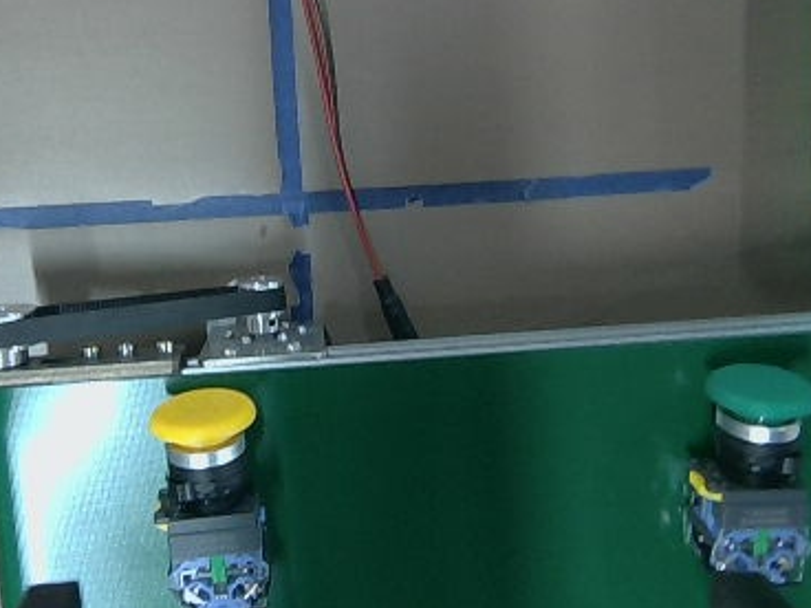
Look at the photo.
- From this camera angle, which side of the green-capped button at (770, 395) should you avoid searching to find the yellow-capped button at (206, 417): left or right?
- right
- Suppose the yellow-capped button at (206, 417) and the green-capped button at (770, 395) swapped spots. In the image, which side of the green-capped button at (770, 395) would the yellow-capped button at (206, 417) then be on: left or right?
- right
